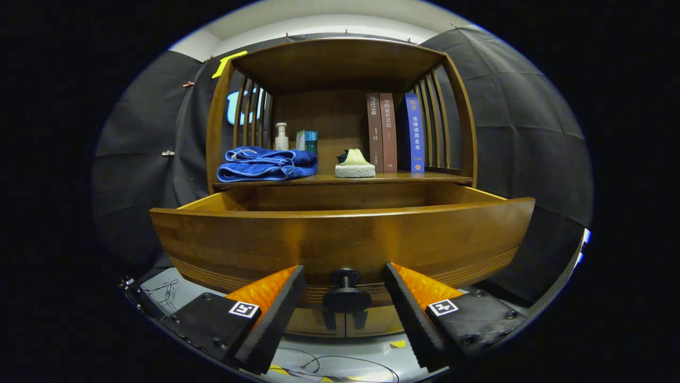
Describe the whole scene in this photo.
A brown wooden cabinet with slatted sides stands in front of dark curtains, holding a few items on its shelf. Below the shelf is a wide drawer with a dark round knob. Two gripper jaws with orange parts and black-and-white markers reach in from the bottom of the view.

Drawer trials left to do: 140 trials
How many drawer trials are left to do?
There are 140 trials left to do.

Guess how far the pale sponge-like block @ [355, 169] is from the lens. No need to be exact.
Around 30 cm

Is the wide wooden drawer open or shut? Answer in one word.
Open

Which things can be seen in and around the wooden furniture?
A blue cloth, a pump bottle, a teal item, a pale yellow-green and white object, some thick books and a gripper's two jaws are in view.

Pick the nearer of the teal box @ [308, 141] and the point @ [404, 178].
The point @ [404, 178]

